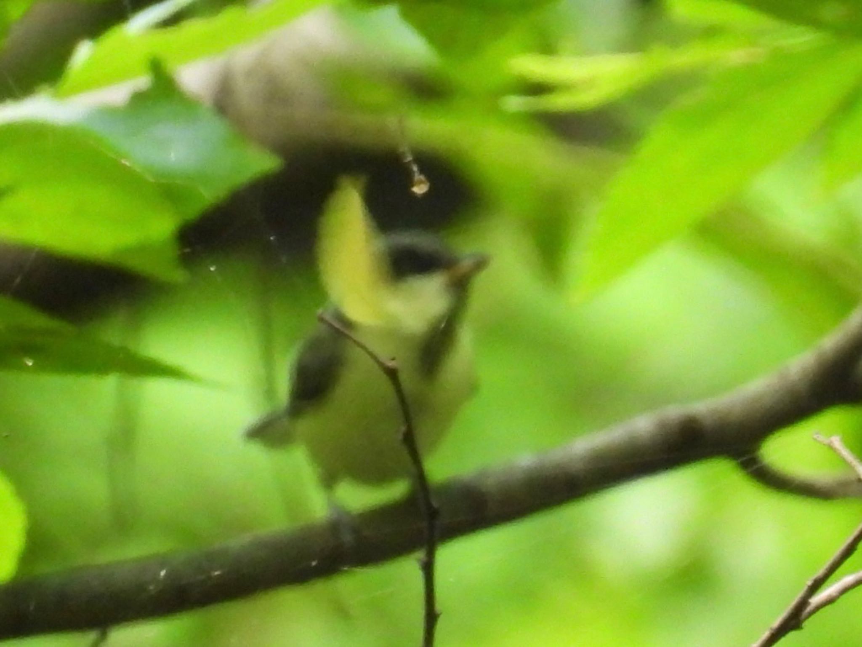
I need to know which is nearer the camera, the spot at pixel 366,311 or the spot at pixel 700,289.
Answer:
The spot at pixel 366,311
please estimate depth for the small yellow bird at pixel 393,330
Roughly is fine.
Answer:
16 inches
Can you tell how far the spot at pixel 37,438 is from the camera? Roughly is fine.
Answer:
16 inches
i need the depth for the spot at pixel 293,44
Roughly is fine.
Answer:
19 inches
